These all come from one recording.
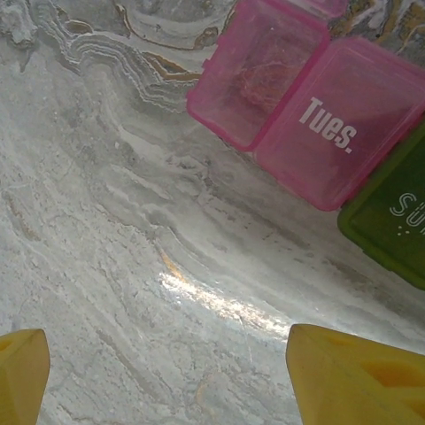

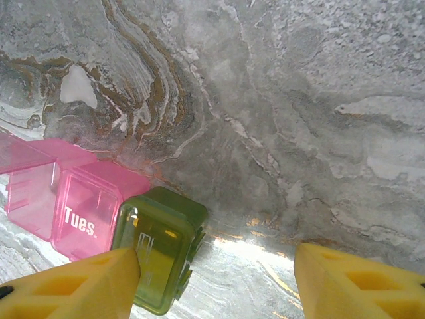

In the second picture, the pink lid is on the left.
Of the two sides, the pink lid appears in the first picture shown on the right.
